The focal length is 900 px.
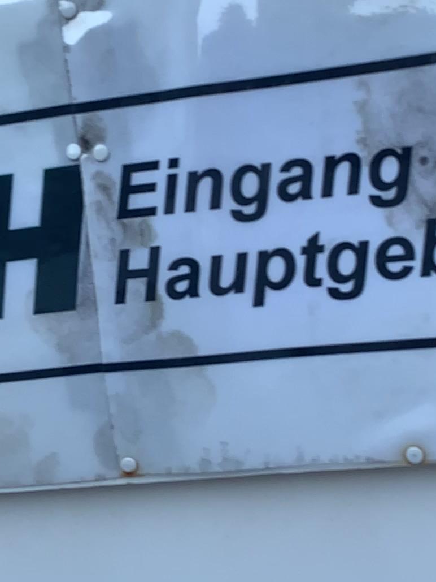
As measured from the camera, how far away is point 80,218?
55 centimetres

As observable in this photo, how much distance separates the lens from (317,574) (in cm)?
57

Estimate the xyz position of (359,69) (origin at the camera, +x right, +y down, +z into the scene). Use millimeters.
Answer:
(81, -126, 503)

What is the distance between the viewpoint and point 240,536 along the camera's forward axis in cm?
58

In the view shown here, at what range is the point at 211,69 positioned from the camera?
0.52 meters

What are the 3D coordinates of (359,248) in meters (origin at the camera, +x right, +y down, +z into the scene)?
(0.08, -0.02, 0.51)

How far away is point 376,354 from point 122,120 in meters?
0.21

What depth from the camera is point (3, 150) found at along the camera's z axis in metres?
0.56

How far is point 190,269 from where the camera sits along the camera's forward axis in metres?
0.54

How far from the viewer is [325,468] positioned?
0.54 metres

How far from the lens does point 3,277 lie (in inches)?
22.4

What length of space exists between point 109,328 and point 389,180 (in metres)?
0.19

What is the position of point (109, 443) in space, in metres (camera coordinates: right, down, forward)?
(-0.07, 0.09, 0.57)

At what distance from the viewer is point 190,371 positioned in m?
0.54
